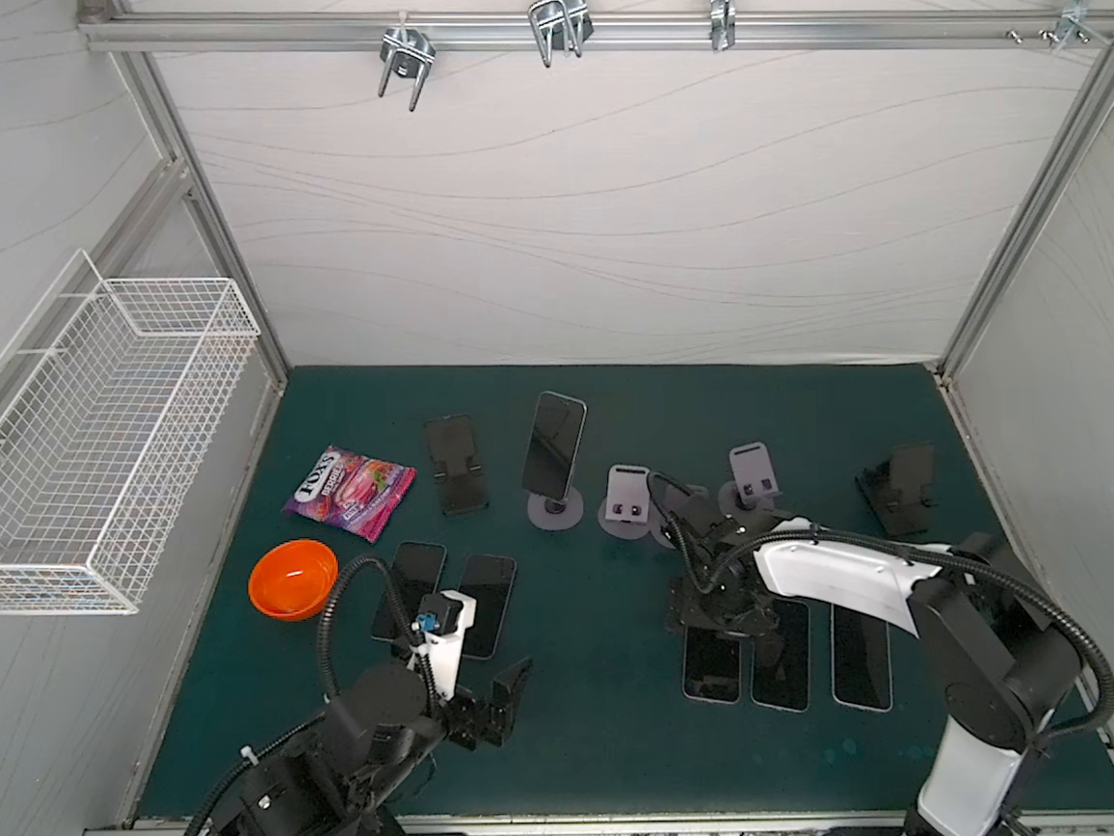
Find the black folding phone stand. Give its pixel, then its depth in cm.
(462, 463), 104.4 cm
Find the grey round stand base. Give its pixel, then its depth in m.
(548, 512), 1.054 m
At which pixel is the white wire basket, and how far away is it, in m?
(84, 444), 0.724 m
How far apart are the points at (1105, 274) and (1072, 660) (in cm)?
63.4
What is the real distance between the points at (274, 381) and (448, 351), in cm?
31.7
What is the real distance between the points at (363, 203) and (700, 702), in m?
0.827
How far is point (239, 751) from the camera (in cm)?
57.6
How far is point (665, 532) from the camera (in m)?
0.796
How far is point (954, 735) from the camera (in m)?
0.565
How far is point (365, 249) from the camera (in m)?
1.064
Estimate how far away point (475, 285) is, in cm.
115.4
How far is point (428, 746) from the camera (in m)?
0.626
